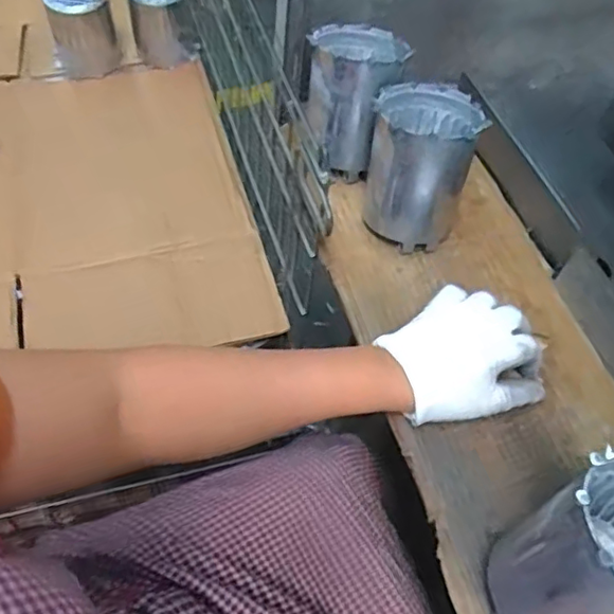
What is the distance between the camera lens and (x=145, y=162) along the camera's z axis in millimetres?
1054

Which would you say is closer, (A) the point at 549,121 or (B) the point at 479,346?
(B) the point at 479,346

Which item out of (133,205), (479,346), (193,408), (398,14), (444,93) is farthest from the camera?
(133,205)

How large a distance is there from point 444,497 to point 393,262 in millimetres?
219

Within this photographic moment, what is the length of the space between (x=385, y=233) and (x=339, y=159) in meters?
0.094

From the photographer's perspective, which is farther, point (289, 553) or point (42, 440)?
point (289, 553)

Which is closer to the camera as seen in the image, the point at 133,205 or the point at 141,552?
the point at 141,552

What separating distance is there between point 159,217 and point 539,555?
88.7 centimetres

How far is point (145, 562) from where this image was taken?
50.3cm

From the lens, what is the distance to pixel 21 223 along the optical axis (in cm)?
106.8

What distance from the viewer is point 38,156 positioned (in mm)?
1013

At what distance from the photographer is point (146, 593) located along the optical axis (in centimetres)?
47.2

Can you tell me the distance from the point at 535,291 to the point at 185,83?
0.637 metres

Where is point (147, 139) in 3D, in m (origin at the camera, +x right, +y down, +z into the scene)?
(-0.261, -0.275, 1.023)

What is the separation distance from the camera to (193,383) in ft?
1.364

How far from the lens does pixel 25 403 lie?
0.364m

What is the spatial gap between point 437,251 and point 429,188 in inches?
3.00

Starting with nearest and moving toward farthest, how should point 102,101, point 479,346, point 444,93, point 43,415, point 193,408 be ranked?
point 43,415 < point 193,408 < point 479,346 < point 444,93 < point 102,101

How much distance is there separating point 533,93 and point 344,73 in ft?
0.722

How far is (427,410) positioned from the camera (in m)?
0.473

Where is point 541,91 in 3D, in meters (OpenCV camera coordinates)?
(0.246, -0.226, 0.655)

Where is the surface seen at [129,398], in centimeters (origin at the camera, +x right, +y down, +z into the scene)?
(-11.1, 5.7, 39.1)

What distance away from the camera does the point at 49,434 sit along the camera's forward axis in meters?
0.371
